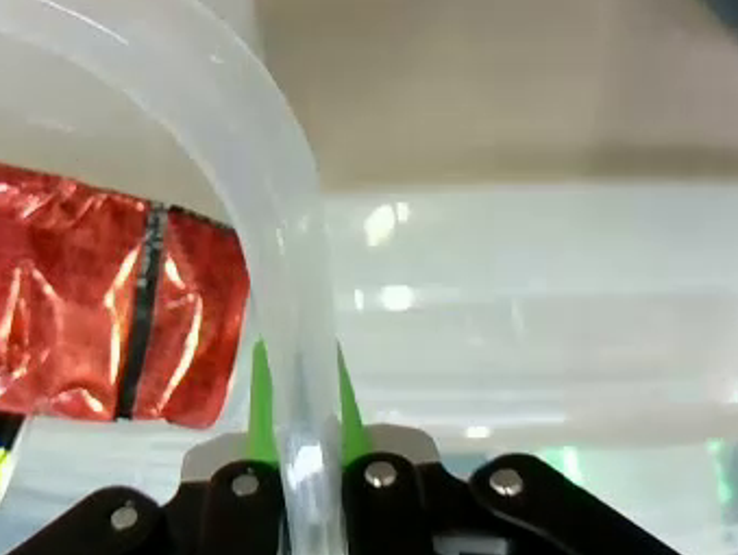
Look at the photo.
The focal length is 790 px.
What distance is pixel (469, 183) from the camera at?
A) 21 cm B) 37 cm C) 67 cm D) 11 cm

B) 37 cm

What's the depth to pixel (601, 85)?
A) 11 cm B) 34 cm C) 19 cm

B) 34 cm

Check whether pixel (401, 325) lies at a greater depth than pixel (689, 77).
A) Yes B) No

A) Yes

How far from pixel (689, 77) is pixel (601, 85)?
A) 2 cm B) 4 cm

B) 4 cm

